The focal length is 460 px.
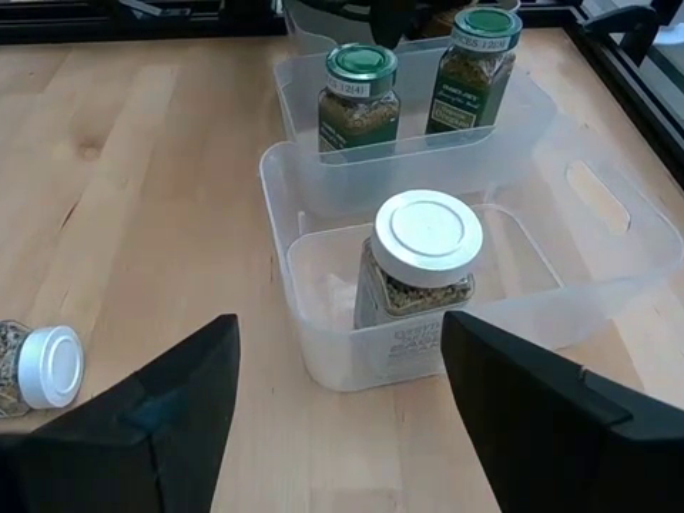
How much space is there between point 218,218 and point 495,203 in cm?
21.4

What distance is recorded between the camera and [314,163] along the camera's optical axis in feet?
1.00

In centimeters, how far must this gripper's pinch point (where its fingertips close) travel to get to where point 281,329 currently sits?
19.0

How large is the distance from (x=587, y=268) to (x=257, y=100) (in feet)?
1.07

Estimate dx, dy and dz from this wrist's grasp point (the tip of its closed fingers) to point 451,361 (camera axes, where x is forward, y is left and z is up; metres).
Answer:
(-0.004, -0.023, -0.005)

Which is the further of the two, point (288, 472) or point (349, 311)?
point (349, 311)

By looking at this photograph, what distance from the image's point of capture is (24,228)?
342mm

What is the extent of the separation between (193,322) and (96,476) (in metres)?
0.26

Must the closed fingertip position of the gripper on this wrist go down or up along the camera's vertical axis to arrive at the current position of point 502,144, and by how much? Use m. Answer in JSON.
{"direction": "up", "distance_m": 0.099}

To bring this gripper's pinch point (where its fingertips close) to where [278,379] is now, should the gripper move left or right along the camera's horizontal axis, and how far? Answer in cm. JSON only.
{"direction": "left", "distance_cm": 4.0}

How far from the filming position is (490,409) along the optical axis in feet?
0.29

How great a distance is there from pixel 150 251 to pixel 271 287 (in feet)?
0.32

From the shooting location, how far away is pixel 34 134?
416 millimetres

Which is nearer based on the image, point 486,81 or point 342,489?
point 342,489

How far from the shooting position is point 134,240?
337 mm

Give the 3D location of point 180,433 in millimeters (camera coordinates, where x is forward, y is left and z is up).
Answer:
(65, 23, -26)

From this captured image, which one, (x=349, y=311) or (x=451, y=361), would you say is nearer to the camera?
(x=451, y=361)

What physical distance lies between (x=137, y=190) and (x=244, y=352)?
0.18 m

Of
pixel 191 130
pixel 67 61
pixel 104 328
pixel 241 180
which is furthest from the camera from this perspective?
pixel 67 61

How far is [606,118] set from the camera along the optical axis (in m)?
0.44

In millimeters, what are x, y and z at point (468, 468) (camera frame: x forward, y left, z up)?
(244, -65, -110)

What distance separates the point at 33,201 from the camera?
0.36 meters

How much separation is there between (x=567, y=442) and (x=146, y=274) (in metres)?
0.30

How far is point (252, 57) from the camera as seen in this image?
1.671 ft

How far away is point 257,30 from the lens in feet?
1.76

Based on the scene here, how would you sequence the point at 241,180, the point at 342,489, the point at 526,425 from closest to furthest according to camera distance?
the point at 526,425 < the point at 342,489 < the point at 241,180

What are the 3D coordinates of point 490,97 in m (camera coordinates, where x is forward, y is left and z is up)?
(0.327, -0.102, 0.110)
